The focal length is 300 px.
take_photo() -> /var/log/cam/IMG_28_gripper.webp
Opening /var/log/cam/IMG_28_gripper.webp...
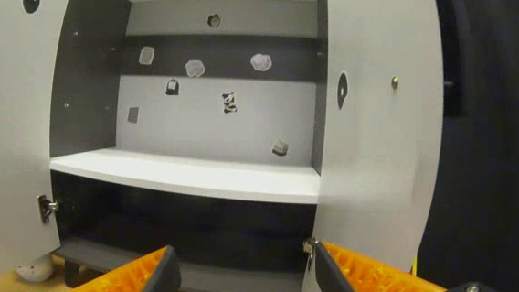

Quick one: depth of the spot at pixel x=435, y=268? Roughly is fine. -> 769 mm.
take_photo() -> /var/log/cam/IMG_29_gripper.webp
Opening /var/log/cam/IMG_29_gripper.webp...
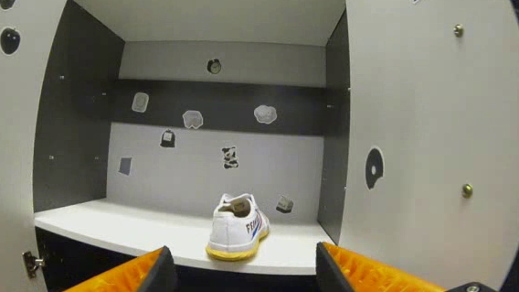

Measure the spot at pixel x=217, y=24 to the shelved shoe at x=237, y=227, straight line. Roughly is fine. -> 454 mm.
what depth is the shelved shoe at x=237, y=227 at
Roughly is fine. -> 364 mm.
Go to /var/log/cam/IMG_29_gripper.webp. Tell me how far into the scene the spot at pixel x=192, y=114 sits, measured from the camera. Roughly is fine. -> 654 mm.
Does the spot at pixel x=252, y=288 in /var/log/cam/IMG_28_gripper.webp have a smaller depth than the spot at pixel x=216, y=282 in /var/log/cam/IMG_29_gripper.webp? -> Yes.
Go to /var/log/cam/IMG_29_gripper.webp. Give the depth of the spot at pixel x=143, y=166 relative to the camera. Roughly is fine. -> 653 mm.
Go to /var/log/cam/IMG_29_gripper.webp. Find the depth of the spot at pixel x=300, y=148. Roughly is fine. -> 647 mm.
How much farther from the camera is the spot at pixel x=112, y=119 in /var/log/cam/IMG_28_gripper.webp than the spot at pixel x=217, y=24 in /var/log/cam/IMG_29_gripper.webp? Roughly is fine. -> 119 mm.
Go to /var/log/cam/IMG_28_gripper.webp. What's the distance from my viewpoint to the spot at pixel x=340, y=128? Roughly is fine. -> 312 mm.
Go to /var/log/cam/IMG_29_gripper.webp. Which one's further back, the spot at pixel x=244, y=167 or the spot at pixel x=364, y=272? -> The spot at pixel x=244, y=167.
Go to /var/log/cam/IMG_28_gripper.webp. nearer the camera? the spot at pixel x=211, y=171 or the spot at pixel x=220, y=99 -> The spot at pixel x=211, y=171.
